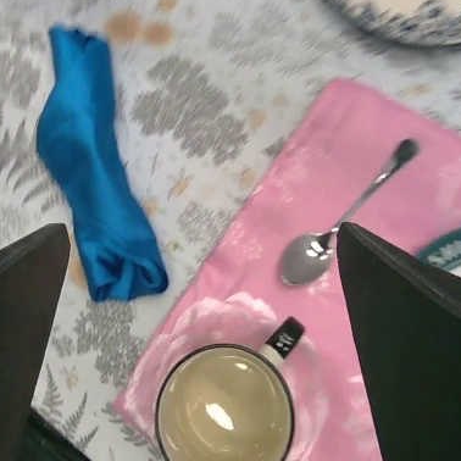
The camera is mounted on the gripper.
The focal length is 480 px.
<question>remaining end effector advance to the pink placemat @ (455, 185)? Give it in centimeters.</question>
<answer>Still 17.2cm.</answer>
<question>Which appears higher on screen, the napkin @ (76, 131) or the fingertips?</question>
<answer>The napkin @ (76, 131) is higher in the shot.</answer>
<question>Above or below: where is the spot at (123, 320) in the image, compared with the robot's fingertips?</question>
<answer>In the image, the spot at (123, 320) is below the robot's fingertips.</answer>
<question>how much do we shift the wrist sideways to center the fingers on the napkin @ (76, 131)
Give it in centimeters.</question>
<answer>Just about 11.4cm to the left.</answer>
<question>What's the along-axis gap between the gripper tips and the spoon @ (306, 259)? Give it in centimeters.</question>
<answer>It's 12.0cm.</answer>
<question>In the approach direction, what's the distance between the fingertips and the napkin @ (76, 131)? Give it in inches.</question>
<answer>8.7in from the fingertips.</answer>
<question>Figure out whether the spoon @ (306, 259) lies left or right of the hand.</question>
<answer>The answer is right.</answer>
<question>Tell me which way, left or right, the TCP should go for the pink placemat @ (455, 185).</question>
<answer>Right, that's it.</answer>
